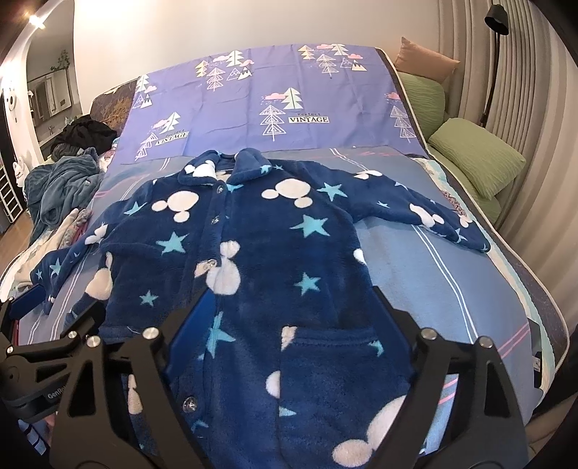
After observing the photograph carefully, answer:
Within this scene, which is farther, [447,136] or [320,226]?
[447,136]

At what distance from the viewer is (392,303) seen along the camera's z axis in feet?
0.739

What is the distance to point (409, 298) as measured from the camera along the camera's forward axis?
0.231 meters

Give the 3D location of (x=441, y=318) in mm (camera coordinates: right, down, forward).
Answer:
(187, 109, 209)

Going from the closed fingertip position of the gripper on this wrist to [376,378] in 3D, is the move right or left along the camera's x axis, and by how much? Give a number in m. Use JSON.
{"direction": "right", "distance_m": 0.073}

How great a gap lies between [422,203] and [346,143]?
497 mm

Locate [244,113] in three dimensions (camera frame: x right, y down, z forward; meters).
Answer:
(-0.186, -0.484, 0.826)

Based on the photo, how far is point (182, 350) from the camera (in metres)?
0.069

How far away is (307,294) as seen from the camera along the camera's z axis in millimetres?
225

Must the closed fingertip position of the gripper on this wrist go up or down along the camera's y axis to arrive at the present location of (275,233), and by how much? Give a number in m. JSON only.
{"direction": "up", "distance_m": 0.031}

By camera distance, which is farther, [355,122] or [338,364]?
[355,122]

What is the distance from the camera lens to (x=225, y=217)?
0.325 metres

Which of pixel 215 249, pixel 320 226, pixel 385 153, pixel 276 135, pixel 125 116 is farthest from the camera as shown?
pixel 125 116

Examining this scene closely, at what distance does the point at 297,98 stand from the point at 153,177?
69.3 cm

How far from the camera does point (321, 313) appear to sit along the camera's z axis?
20.9cm

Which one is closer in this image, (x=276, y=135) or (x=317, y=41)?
(x=276, y=135)

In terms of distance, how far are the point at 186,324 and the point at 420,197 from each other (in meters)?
0.474

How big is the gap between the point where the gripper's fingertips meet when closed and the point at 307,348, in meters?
0.088

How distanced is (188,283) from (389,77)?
1.286m

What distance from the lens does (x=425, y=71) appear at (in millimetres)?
875

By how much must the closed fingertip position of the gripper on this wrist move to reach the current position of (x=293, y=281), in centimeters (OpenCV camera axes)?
(0.4, 2.1, 11.1)

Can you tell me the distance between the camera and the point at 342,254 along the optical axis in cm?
26.9

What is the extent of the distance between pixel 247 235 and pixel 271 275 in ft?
0.256

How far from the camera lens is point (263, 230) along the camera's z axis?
12.12 inches

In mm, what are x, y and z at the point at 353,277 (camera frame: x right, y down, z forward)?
(73, 55, 245)

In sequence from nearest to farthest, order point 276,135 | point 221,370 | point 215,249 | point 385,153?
point 221,370, point 215,249, point 385,153, point 276,135

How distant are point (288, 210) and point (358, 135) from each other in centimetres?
65.3
